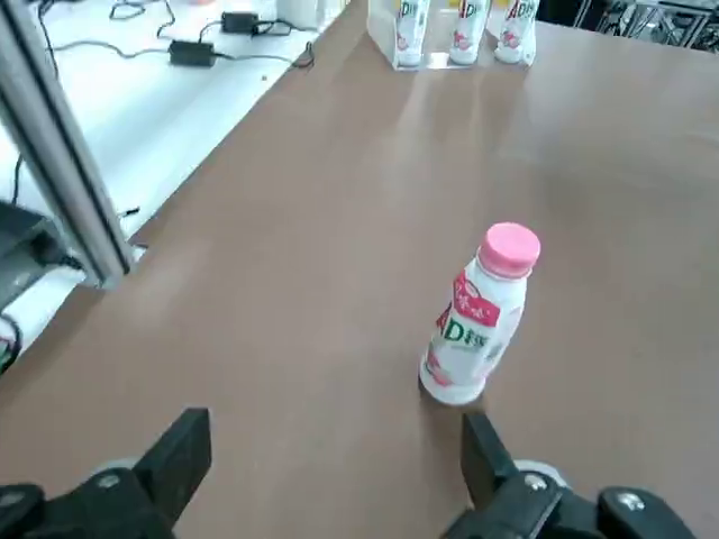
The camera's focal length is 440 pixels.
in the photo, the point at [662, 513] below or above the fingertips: Below.
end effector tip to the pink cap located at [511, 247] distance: 0.199 m.
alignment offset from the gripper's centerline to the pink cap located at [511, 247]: 0.111 m right, 0.051 m up.
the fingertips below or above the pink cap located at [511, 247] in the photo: Below.
